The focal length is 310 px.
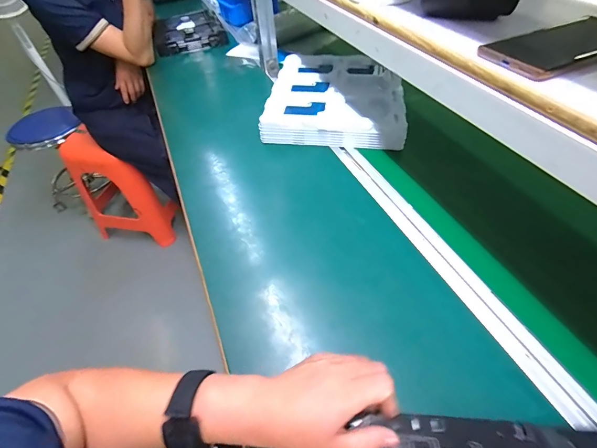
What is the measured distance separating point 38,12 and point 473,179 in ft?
3.652

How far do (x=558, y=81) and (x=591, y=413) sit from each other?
31.0 cm

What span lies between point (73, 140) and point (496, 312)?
1372 millimetres

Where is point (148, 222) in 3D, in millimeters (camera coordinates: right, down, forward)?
(-618, -5, 1269)

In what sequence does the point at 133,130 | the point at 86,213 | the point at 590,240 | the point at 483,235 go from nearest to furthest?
the point at 590,240
the point at 483,235
the point at 133,130
the point at 86,213

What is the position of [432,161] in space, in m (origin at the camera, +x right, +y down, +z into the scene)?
(0.250, -0.116, 0.579)

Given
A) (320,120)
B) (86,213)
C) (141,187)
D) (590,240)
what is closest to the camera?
(590,240)

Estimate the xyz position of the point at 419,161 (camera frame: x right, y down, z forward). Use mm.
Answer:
(232, -120, 590)

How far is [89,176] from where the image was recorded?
58.11 inches

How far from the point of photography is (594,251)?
0.411 m

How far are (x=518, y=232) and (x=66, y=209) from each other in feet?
5.750

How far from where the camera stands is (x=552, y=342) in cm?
40.7

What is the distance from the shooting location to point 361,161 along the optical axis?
578 millimetres

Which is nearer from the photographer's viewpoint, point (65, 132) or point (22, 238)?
point (65, 132)

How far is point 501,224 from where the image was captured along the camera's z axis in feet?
1.674

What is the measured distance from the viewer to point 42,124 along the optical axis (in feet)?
3.972

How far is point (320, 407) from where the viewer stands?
0.848 ft

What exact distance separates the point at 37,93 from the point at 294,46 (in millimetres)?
2144

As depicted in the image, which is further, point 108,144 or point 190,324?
point 190,324

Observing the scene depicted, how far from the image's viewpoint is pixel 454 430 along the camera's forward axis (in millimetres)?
279

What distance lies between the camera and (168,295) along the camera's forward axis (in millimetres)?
1510

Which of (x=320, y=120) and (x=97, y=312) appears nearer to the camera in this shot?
(x=320, y=120)

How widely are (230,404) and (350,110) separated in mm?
526
